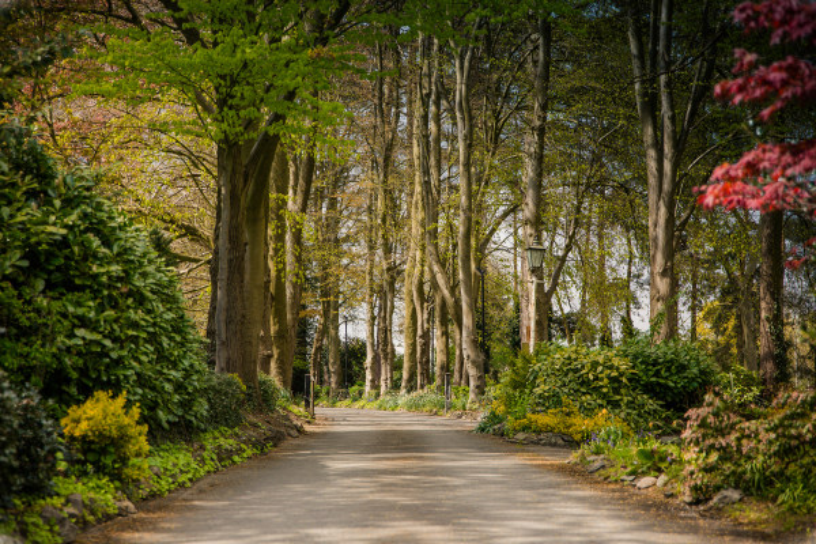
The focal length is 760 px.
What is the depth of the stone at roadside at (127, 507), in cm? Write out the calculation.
Edge pixels: (118, 512), (136, 507)
True span ≈ 16.8 cm
Span in the image = sqrt((136 - 118)^2 + (512 - 507)^2) = 19 px
Distance = focal length * true span / span in the image = 760 * 16.8 / 19 = 672.0 cm
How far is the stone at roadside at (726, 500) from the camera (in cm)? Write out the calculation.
Edge pixels: (705, 505), (743, 494)
True span ≈ 36.6 cm
Span in the image = sqrt((743 - 705)^2 + (505 - 494)^2) = 40 px
Distance = focal length * true span / span in the image = 760 * 36.6 / 40 = 695.4 cm
